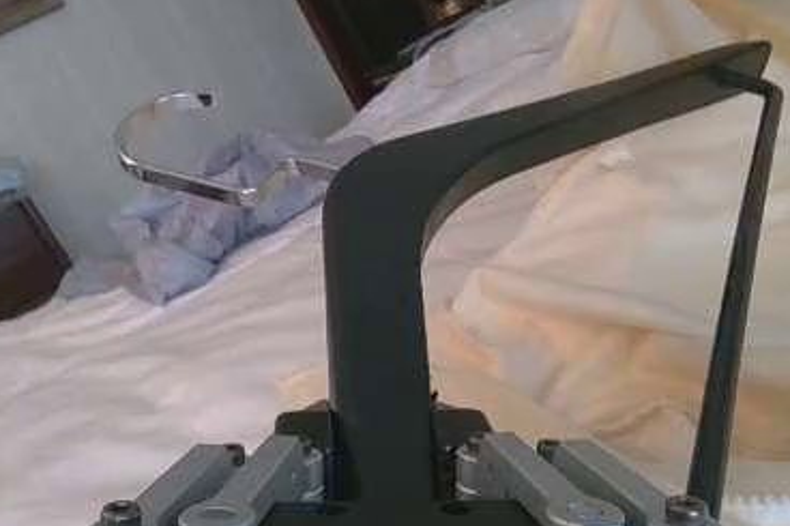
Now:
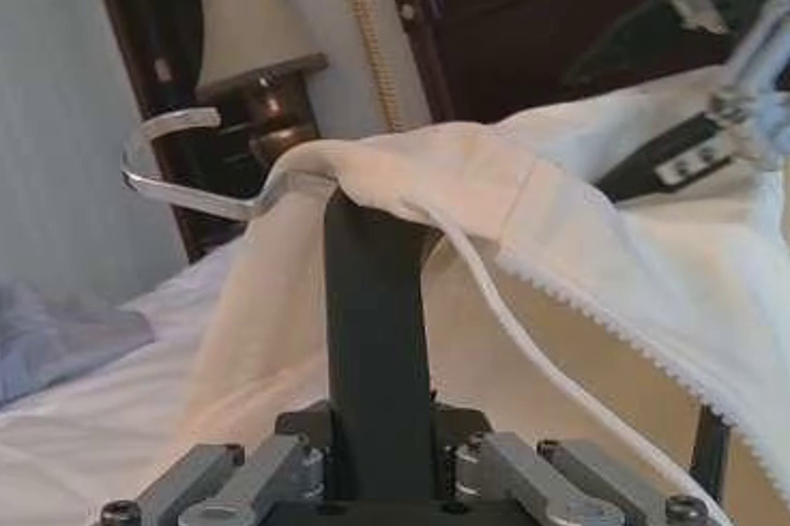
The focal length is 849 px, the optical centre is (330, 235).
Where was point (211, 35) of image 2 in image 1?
out of view
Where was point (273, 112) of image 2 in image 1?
out of view
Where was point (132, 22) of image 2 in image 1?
out of view
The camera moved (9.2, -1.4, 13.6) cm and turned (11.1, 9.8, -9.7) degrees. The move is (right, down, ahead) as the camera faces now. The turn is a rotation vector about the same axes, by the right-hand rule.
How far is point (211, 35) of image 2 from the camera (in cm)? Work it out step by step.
In image 1: out of view, so can't triangulate
Depth ≈ 261.0 cm
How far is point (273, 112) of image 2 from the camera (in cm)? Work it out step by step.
In image 1: out of view, so can't triangulate
Depth ≈ 265.4 cm
